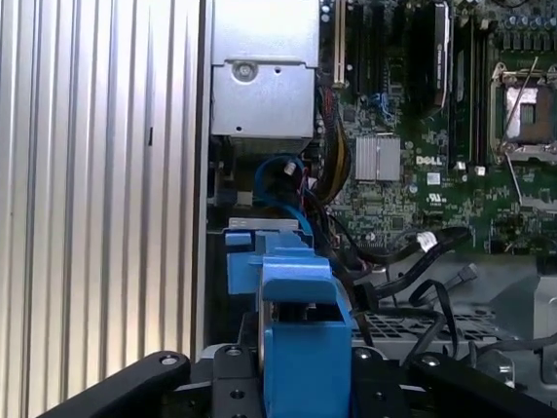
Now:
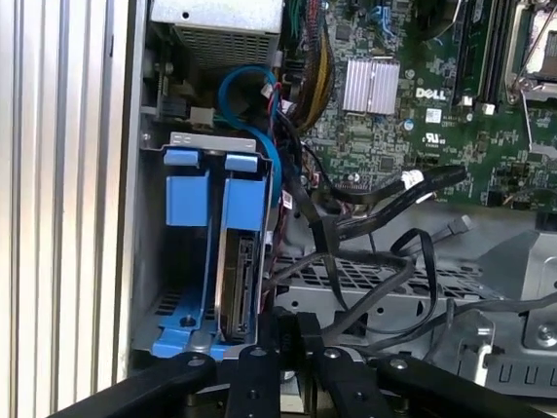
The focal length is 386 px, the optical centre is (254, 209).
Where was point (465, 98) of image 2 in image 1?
[459, 163]
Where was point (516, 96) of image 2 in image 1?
[502, 158]
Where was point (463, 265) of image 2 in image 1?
[476, 309]
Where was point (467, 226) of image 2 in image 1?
[475, 273]
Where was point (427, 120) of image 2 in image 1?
[429, 182]
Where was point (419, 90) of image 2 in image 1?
[418, 158]
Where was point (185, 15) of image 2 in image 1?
[238, 128]
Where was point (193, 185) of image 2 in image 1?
[248, 259]
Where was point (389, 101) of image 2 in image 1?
[394, 169]
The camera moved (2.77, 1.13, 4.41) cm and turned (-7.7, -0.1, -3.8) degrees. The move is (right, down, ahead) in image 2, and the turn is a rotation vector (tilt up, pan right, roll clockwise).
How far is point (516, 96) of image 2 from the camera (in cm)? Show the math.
Match in image 1: (502, 158)
Lens distortion: small
With the camera's turn undone = (502, 158) rotated by (7.7, 0.1, 3.8) degrees = (514, 121)
Disparity in y = 121 - 96 = 25 px
Pixels from centre = 121 - 209 = -88 px
Depth = (focal length * move down - pixels from centre * move ahead) / disparity = (386 * 1.13 - (-88) * 4.41) / 25 = (436.18 - (-388.08)) / 25 = 824.26 / 25 = 33.0 cm
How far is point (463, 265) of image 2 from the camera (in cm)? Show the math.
Match in image 1: (476, 309)
Lens distortion: small
With the camera's turn undone = (476, 309) rotated by (7.7, 0.1, 3.8) degrees = (466, 269)
Disparity in y = 269 - 265 = 4 px, too small to triangulate
Depth by eye: about 36.0 cm
